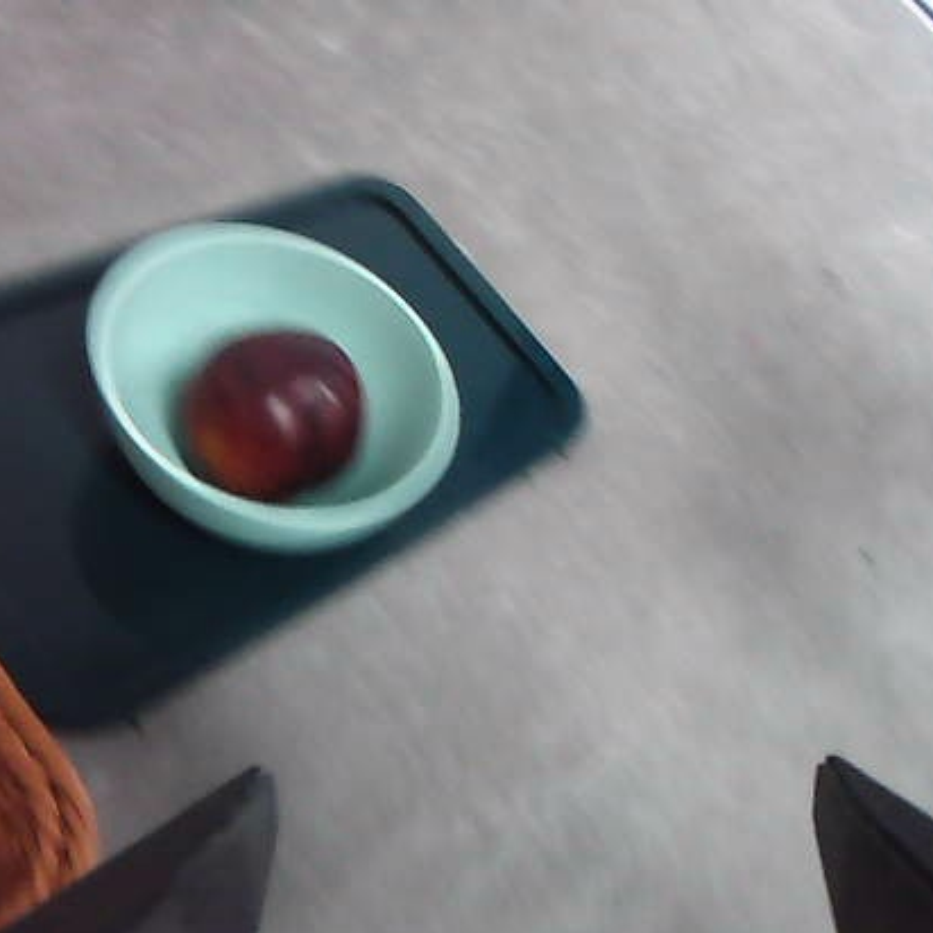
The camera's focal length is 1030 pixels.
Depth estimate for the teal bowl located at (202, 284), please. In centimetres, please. About 38.1 centimetres from the camera.
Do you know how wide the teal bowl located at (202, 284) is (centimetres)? Somewhere near 12.7 centimetres.
